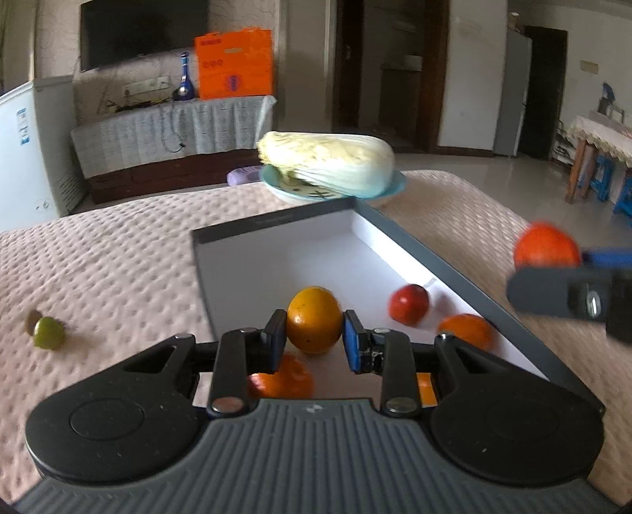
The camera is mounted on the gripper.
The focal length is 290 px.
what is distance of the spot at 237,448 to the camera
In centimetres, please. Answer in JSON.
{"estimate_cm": 4.6}
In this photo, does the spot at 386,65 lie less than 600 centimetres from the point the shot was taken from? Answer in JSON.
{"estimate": true}
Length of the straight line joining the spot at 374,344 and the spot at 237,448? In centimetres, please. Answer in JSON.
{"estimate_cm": 7.1}
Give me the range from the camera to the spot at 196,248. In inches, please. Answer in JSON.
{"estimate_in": 9.4}
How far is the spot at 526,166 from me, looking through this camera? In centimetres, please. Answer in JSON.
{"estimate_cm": 263.6}
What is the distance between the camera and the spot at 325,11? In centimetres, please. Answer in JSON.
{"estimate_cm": 154.9}
